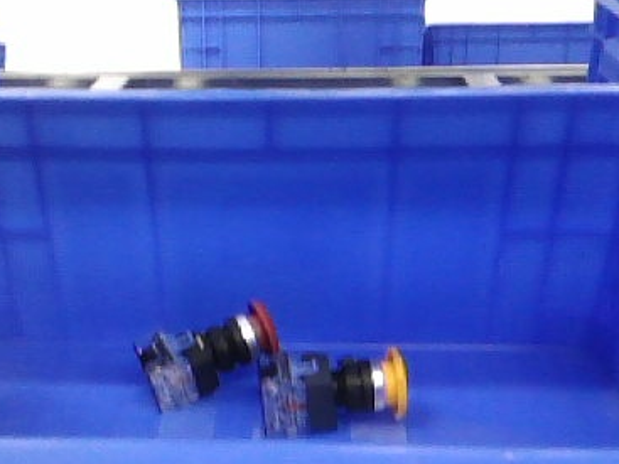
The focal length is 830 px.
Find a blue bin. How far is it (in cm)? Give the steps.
Pixel: (245, 32)
Edge pixels: (181, 34), (422, 30)
Apparent size = sqrt((422 - 181)^2 + (34 - 30)^2) = 241 px
Physical size ≈ 41.7 cm
Depth = focal length * physical size / apparent size = 830 * 41.7 / 241 = 143.6 cm
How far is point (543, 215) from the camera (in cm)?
47.7
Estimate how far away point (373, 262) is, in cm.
49.6
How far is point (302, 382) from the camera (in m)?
0.444
